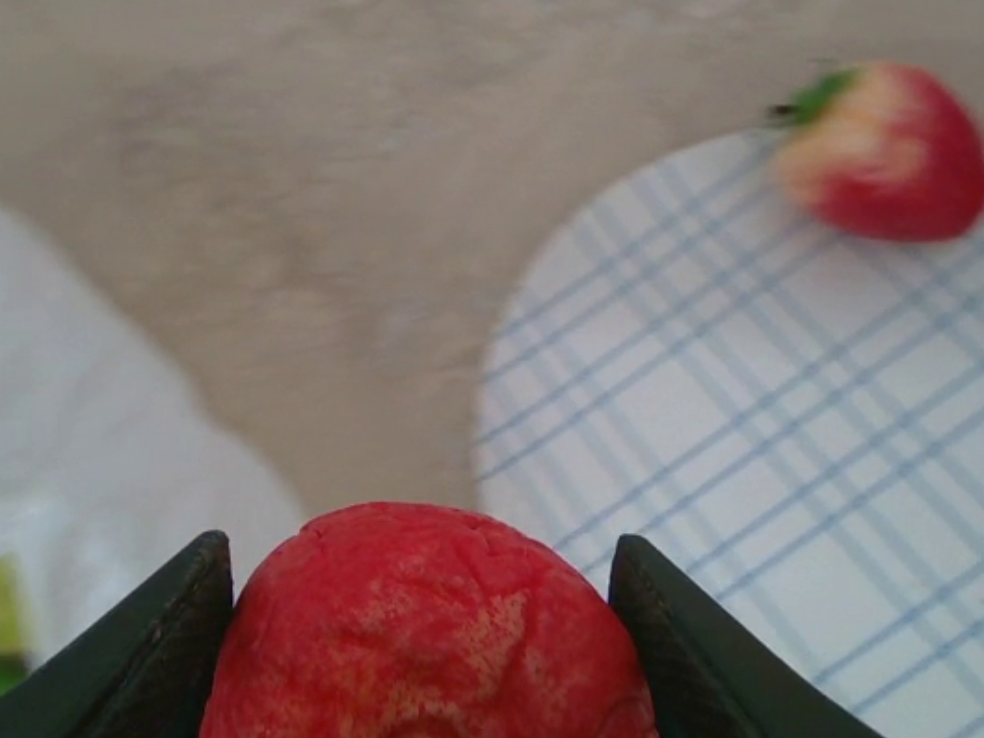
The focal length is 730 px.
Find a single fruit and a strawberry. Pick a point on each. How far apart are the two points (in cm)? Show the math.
Single fruit: pixel (419, 645), depth ≈ 7.6 cm
Strawberry: pixel (882, 153), depth ≈ 24.4 cm
Offset across the image ≈ 18.1 cm
Depth offset = 24.4 - 7.6 = 16.8 cm
Distance = √(offset across the image² + depth offset²) = √(18.1² + 16.8²) = 24.7 cm
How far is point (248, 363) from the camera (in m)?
0.34
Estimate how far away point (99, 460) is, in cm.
34.0
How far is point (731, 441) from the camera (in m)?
0.27
